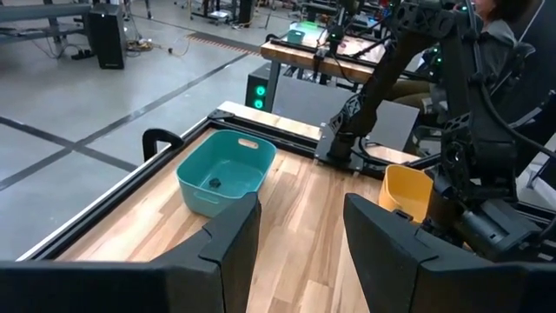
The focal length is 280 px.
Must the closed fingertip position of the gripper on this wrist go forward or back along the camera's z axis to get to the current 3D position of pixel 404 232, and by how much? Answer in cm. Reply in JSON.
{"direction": "back", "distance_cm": 3.8}

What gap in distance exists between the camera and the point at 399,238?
69 millimetres

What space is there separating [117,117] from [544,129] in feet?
8.904

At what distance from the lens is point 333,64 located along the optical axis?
5.377 ft

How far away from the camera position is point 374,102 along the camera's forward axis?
0.612 metres

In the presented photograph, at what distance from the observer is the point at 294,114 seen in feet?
5.692

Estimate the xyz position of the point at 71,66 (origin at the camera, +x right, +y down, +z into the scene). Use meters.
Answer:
(-2.359, -1.046, 3.155)

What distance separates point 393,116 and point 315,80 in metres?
0.505

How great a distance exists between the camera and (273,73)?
5.962 feet

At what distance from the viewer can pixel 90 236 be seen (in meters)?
0.459

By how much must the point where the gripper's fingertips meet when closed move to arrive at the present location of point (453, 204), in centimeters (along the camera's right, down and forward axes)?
(22.2, 4.2, 26.2)

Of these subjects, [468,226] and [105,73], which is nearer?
[468,226]

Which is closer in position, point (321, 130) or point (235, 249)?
point (235, 249)

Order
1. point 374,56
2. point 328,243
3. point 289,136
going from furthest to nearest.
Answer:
point 374,56 > point 289,136 > point 328,243

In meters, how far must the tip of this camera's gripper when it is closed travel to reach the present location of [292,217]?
0.471

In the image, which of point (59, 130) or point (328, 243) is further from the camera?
point (59, 130)

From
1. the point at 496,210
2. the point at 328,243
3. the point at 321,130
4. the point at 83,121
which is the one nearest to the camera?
the point at 496,210

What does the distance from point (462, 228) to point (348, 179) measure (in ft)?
1.173

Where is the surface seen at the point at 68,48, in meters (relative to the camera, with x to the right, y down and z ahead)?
(-2.669, -1.394, 3.510)

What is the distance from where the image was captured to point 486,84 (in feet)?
1.246

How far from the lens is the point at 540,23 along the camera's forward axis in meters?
2.646

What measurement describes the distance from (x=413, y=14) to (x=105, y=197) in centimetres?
61.0

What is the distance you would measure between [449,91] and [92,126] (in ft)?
8.448

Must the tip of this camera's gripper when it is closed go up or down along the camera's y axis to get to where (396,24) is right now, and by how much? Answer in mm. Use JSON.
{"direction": "up", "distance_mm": 247}

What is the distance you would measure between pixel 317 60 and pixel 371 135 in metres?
0.553

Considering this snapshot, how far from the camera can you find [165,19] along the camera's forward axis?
17.690 ft

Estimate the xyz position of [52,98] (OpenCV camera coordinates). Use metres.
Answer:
(-2.063, -0.545, 2.526)
